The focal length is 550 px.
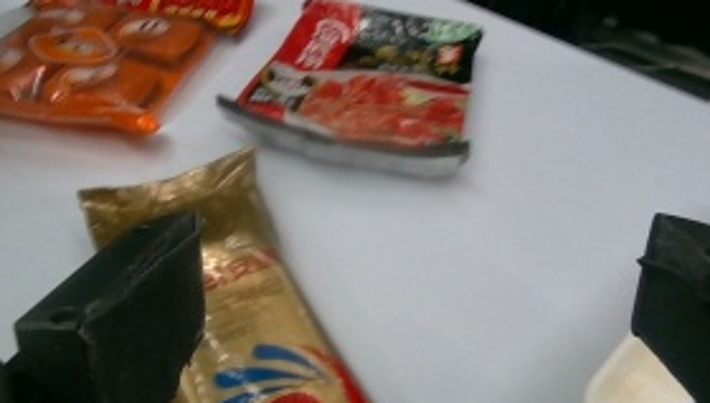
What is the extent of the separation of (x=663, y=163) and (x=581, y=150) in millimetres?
55

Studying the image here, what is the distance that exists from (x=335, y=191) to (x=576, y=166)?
16.5 centimetres

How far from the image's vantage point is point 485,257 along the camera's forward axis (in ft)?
0.971

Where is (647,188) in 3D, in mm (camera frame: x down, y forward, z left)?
(-8, 352, -189)

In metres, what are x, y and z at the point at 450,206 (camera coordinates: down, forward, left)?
(0.003, 0.326, -0.056)

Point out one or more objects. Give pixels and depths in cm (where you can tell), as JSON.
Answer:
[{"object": "gold packet", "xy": [249, 381], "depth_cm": 20.2}, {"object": "clear orange packet", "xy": [64, 57]}]

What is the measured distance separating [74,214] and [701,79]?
2098 millimetres

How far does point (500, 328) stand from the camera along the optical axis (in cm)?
26.0

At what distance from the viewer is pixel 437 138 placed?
319 millimetres

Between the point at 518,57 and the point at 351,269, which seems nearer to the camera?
the point at 351,269

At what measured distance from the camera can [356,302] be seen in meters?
0.266

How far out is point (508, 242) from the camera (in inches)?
12.06

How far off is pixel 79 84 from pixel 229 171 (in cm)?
13.9

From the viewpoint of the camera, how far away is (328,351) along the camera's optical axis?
0.212 metres

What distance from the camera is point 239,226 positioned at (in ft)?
0.847

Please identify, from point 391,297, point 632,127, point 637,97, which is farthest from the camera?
point 637,97

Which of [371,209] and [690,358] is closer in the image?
[690,358]

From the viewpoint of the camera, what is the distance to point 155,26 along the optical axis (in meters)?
0.427
